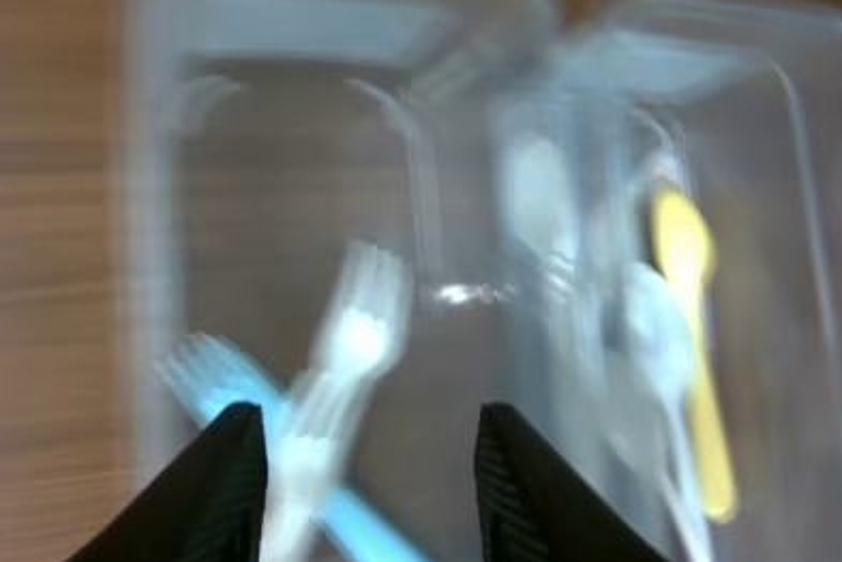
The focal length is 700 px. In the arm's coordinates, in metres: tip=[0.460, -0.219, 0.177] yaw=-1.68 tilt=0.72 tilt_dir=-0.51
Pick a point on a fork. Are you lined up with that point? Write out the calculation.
Fork: at (361, 339)
Spot straight below the gripper: (217, 366)
Error right in the image: about 0.059 m
Error up in the image: about 0.011 m
Image right, in the arm's axes = (cos(yaw), sin(yaw)) = (cos(-1.68), sin(-1.68)) = (-0.109, -0.994)
Image up, in the arm's axes = (-sin(yaw), cos(yaw)) = (0.994, -0.109)
Move = error right * image right + error up * image up = 0.059 * (-0.109, -0.994) + 0.011 * (0.994, -0.109) = (0.005, -0.060) m
Target = tip + move = (0.460, -0.219) + (0.005, -0.060) = (0.465, -0.279) m
Length of the move = sqrt(0.005^2 + (-0.060)^2) = 0.060 m
Lined up (within 0.02 m)? 0.060 >= 0.02, so no
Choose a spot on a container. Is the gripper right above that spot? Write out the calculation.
Container: at (356, 58)
Spot straight below the gripper: (217, 366)
Error right in the image: about 0.053 m
Error up in the image: about 0.132 m
Image right, in the arm's axes = (cos(yaw), sin(yaw)) = (cos(-1.68), sin(-1.68)) = (-0.109, -0.994)
Image up, in the arm's axes = (-sin(yaw), cos(yaw)) = (0.994, -0.109)
Move = error right * image right + error up * image up = 0.053 * (-0.109, -0.994) + 0.132 * (0.994, -0.109) = (0.125, -0.067) m
Target = tip + move = (0.460, -0.219) + (0.125, -0.067) = (0.585, -0.286) m
Length of the move = sqrt(0.125^2 + (-0.067)^2) = 0.142 m
Lined up (within 0.02 m)? 0.142 >= 0.02, so no
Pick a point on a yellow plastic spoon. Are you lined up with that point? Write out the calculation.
Yellow plastic spoon: at (684, 249)
Spot straight below the gripper: (217, 366)
Error right in the image: about 0.223 m
Error up in the image: about 0.054 m
Image right, in the arm's axes = (cos(yaw), sin(yaw)) = (cos(-1.68), sin(-1.68)) = (-0.109, -0.994)
Image up, in the arm's axes = (-sin(yaw), cos(yaw)) = (0.994, -0.109)
Move = error right * image right + error up * image up = 0.223 * (-0.109, -0.994) + 0.054 * (0.994, -0.109) = (0.029, -0.228) m
Target = tip + move = (0.460, -0.219) + (0.029, -0.228) = (0.489, -0.447) m
Length of the move = sqrt(0.029^2 + (-0.228)^2) = 0.230 m
Lined up (within 0.02 m)? 0.230 >= 0.02, so no
